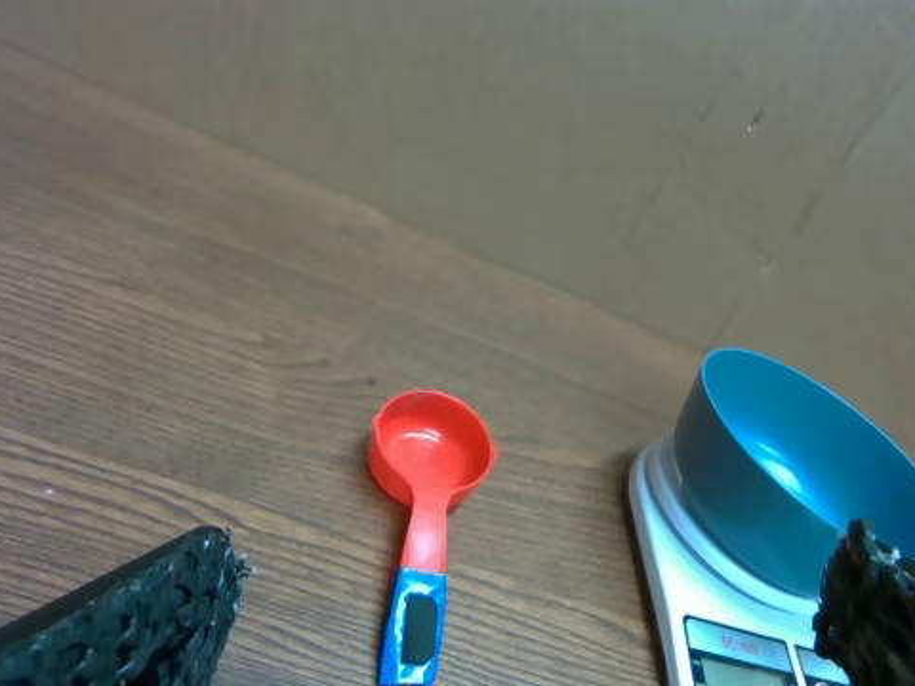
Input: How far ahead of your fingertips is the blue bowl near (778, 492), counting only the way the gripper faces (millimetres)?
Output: 166 millimetres
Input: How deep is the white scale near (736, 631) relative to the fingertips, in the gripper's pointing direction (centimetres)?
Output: 15.2 centimetres
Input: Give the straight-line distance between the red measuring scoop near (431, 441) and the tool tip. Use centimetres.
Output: 24.8 centimetres
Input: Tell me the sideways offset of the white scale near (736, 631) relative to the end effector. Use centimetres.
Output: 10.2 centimetres right
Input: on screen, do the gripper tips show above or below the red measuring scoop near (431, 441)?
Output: below
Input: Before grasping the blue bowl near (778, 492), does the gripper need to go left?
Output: no
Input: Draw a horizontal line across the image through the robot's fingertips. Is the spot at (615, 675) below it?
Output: yes
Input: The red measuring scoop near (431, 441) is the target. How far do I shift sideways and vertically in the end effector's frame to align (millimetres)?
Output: 59 millimetres left / 122 millimetres down
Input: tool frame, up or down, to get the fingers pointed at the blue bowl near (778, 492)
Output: down
